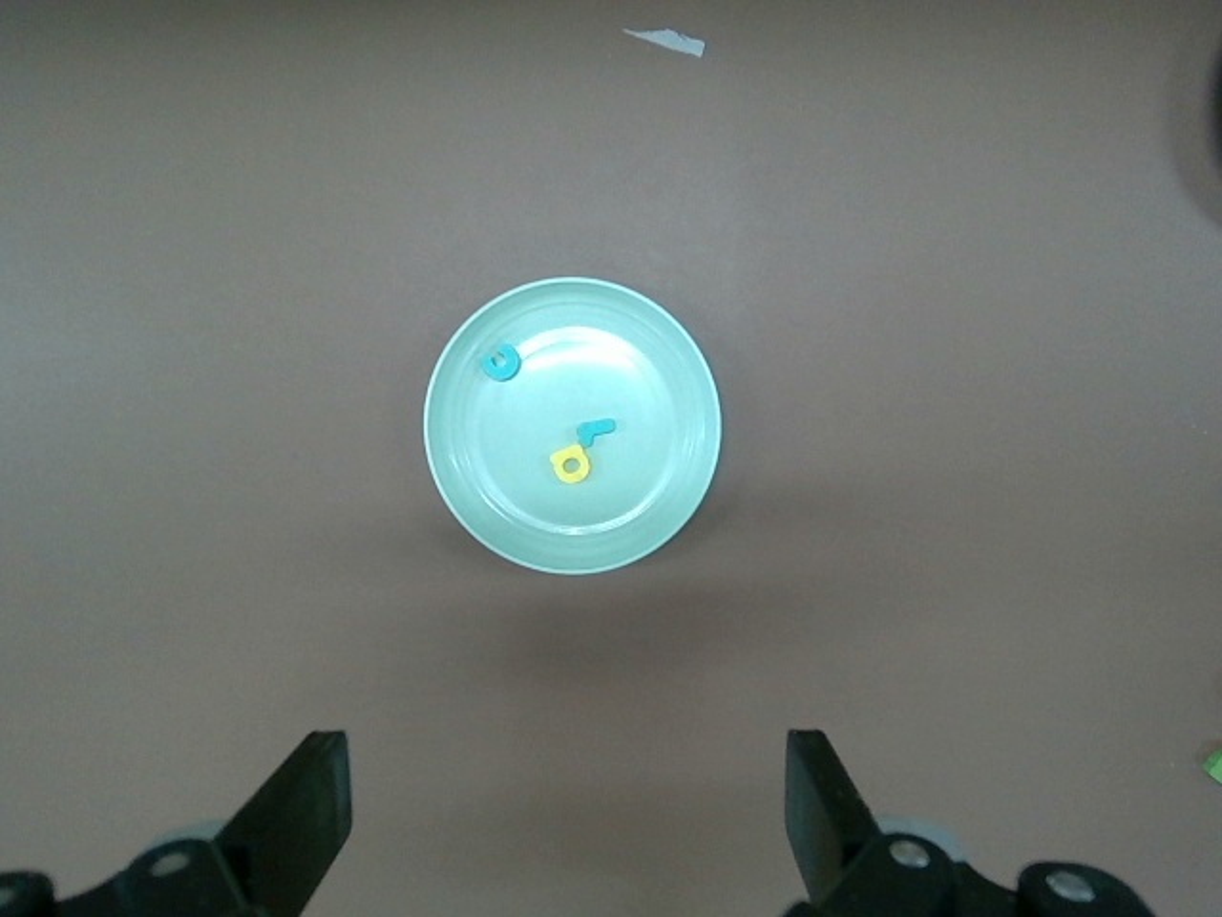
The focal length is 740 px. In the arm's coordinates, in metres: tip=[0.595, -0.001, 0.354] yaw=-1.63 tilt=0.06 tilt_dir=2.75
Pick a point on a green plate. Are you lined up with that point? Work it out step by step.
Green plate: at (652, 381)
Spot straight below the gripper: (613, 480)
Offset right in the picture ~ 0.027 m
Offset up in the picture ~ 0.069 m
Picture right, in the arm's axes = (cos(yaw), sin(yaw)) = (cos(-1.63), sin(-1.63)) = (-0.059, -0.998)
Picture up, in the arm's axes = (-sin(yaw), cos(yaw)) = (0.998, -0.059)
Move = offset right * picture right + offset up * picture up = 0.027 * (-0.059, -0.998) + 0.069 * (0.998, -0.059) = (0.067, -0.031) m
Target = tip + move = (0.595, -0.001) + (0.067, -0.031) = (0.662, -0.032) m
Distance to move = sqrt(0.067**2 + (-0.031)**2) = 0.074 m
Lined up (within 0.02 m)? 0.074 >= 0.02, so no
